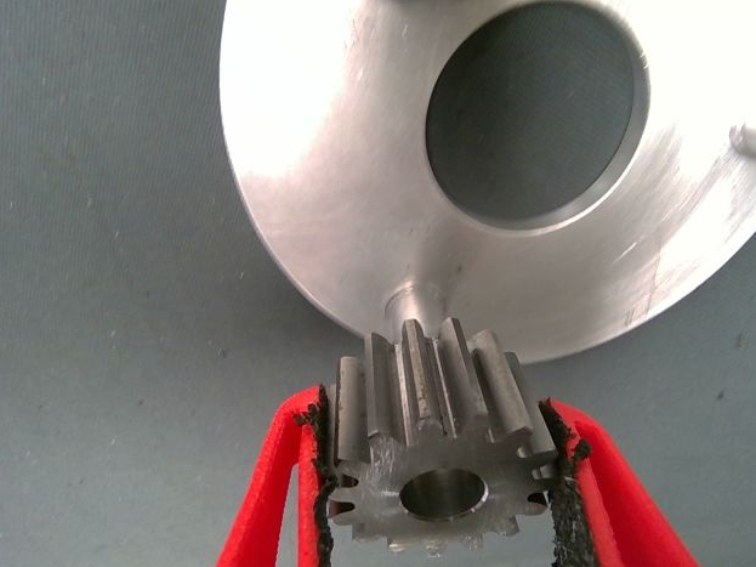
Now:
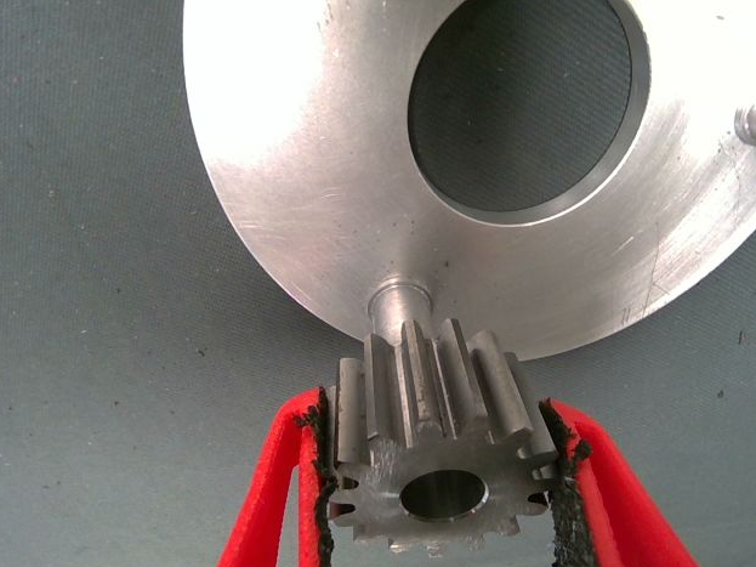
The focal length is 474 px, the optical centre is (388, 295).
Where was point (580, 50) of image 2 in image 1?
[585, 70]
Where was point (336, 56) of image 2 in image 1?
[361, 75]
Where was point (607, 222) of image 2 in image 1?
[610, 230]
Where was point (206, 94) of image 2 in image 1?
[240, 110]
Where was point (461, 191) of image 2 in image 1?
[473, 200]
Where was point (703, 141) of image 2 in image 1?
[700, 154]
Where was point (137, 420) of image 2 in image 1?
[160, 420]
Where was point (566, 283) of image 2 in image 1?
[572, 287]
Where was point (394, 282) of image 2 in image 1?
[410, 285]
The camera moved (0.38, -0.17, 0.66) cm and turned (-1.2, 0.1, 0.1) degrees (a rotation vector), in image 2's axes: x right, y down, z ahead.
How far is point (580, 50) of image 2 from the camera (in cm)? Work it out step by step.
In image 1: (585, 70)
Lens distortion: small
Without the rotation = (585, 70) rotated by (1.2, -0.1, -0.1) degrees = (586, 58)
Parallax in y = 58 - 50 = 8 px, too small to triangulate
Depth: about 9.5 cm
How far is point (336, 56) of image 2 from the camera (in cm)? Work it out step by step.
In image 1: (361, 75)
Lens distortion: small
Without the rotation = (361, 75) rotated by (1.2, -0.1, -0.1) degrees = (359, 63)
Parallax in x = 359 - 336 = 23 px
Pixels from centre = 359 - 388 = -29 px
Depth = (focal length * move right - pixels from centre * move ahead) / parallax = (474 * 0.38 - (-29) * 0.66) / 23 = (180.12 - (-19.14)) / 23 = 199.26 / 23 = 8.7 cm
